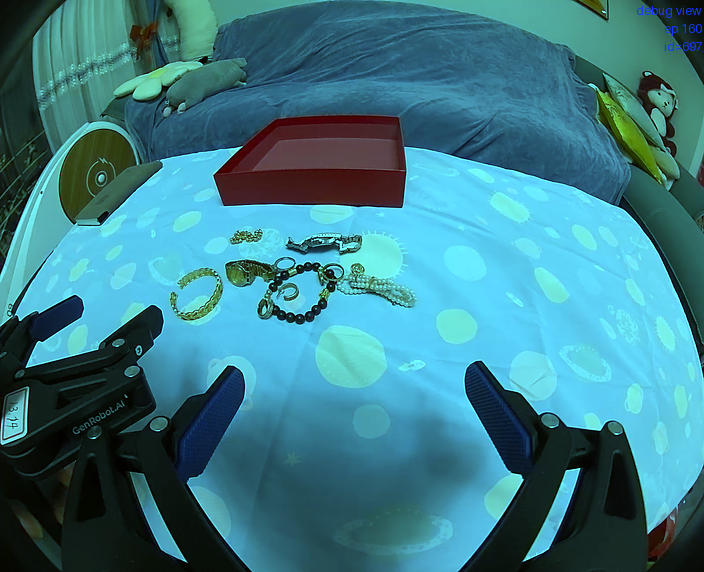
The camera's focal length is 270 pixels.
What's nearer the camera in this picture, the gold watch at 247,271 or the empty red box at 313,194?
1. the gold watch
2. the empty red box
1

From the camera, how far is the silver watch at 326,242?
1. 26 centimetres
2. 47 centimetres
1

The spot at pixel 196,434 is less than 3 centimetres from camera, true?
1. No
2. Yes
1

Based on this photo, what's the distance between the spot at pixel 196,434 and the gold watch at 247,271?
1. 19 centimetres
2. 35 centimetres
1

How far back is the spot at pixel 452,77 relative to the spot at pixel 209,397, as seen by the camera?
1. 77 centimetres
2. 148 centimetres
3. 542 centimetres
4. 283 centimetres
1

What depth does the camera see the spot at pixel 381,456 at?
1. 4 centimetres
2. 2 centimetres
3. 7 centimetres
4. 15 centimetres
4

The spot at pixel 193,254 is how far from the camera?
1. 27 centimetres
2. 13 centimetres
1

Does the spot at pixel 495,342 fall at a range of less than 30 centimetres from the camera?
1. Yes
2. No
1

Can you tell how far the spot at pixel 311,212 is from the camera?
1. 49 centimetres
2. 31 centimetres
2

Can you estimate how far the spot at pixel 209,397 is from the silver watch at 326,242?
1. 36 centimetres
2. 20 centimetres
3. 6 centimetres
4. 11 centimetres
2

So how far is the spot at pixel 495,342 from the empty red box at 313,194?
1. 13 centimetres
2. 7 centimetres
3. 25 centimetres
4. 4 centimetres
3

